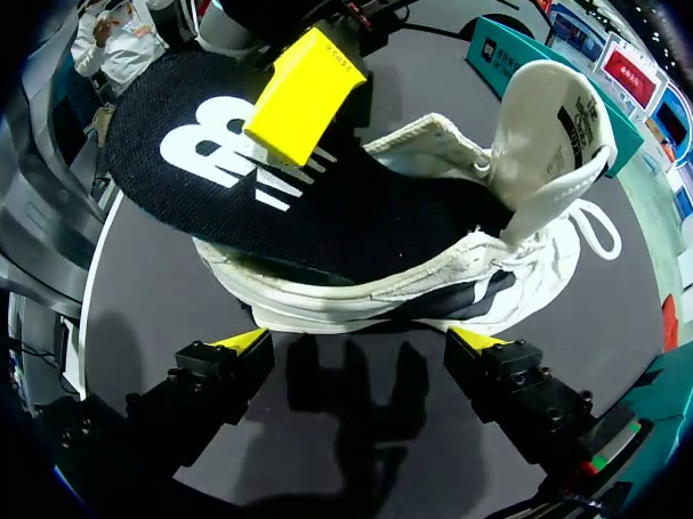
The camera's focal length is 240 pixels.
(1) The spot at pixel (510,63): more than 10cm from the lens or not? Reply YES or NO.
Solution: YES
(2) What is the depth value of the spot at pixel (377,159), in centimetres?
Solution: about 11.4cm
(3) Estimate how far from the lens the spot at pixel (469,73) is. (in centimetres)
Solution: about 35.5cm
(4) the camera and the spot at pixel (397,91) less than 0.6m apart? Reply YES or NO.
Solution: YES
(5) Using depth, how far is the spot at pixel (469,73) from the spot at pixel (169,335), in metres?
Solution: about 0.657m
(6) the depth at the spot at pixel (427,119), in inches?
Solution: about 3.5in
